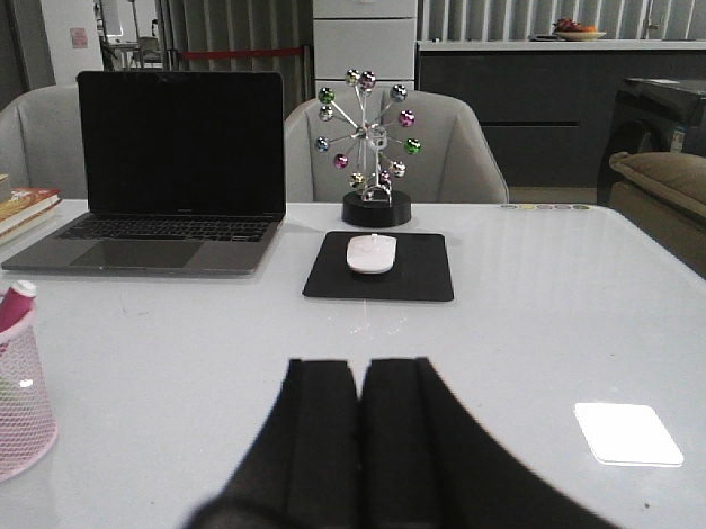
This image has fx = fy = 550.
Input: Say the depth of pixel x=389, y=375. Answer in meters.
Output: 0.108 meters
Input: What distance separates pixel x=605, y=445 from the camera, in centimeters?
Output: 38.9 centimeters
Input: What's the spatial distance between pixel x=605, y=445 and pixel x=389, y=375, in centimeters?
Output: 34.3 centimeters
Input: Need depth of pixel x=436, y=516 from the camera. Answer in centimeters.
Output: 7.7 centimeters
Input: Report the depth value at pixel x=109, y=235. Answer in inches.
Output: 29.8 inches
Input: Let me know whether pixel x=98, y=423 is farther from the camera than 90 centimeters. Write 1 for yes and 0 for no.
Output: 0
